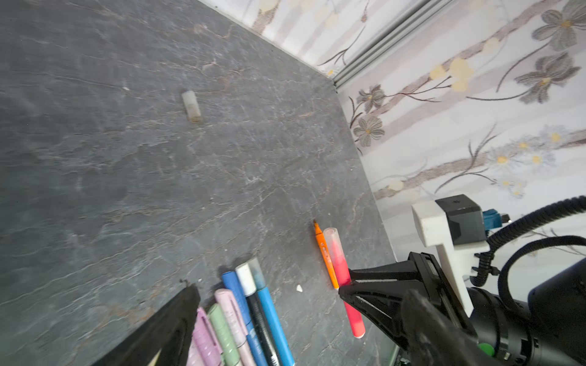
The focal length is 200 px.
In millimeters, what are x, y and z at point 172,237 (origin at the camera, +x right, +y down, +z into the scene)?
(-128, 54, 208)

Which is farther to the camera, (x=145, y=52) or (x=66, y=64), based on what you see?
(x=145, y=52)

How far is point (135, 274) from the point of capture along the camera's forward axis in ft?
0.585

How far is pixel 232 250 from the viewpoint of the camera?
0.251 metres

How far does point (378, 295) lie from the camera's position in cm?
20.4

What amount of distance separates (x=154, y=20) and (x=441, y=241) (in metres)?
0.409

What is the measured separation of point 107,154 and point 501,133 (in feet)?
2.574

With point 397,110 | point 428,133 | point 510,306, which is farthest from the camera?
point 397,110

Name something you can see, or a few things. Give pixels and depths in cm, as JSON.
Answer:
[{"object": "loose pale cap", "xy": [191, 106], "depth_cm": 26.0}]

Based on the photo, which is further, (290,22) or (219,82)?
(290,22)

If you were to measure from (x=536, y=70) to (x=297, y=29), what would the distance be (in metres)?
0.579

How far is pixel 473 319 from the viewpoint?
0.598 ft

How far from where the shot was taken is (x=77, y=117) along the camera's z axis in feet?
0.601

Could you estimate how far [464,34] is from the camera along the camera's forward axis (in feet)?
1.811

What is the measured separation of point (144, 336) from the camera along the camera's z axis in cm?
6.6

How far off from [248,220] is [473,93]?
2.179 feet

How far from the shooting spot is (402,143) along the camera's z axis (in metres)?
0.669

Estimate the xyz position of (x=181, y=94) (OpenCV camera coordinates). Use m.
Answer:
(-0.152, -0.106, 0.265)
